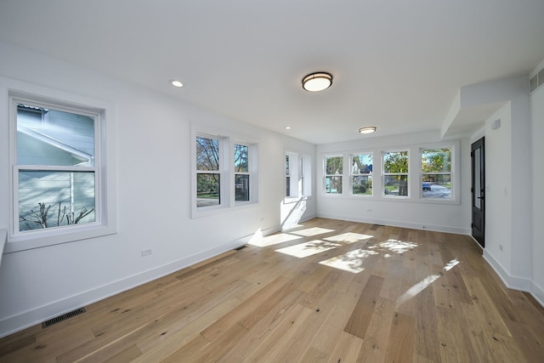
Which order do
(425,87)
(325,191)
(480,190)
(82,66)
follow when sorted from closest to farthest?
(82,66), (425,87), (480,190), (325,191)

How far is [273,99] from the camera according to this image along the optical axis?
307 cm

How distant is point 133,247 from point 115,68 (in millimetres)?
2118

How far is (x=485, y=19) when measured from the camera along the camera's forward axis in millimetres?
1537

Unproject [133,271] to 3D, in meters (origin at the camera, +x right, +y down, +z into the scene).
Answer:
(-1.76, 1.15, 2.59)

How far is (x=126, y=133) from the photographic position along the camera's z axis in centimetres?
252

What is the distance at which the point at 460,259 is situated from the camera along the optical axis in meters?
3.37

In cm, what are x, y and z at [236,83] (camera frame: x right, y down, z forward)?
(-45, -124, 257)

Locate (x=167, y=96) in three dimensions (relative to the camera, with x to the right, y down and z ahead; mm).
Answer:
(-1512, -1224, 2922)

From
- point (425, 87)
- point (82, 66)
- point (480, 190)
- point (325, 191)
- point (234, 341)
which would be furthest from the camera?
point (325, 191)

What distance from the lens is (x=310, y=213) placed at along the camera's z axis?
266 inches

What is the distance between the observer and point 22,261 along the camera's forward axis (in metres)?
1.89

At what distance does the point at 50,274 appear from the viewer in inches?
79.7

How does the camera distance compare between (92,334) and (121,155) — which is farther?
(121,155)

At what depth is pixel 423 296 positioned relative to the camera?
2.35 meters

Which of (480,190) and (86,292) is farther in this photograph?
(480,190)

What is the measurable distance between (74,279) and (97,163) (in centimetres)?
127

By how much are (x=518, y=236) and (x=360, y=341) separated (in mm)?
2512

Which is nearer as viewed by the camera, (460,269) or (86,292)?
(86,292)

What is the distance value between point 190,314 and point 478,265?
13.7 ft

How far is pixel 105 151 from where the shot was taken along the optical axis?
2.37 metres

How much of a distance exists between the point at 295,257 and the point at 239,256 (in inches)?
38.9

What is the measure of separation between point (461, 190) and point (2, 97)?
299 inches
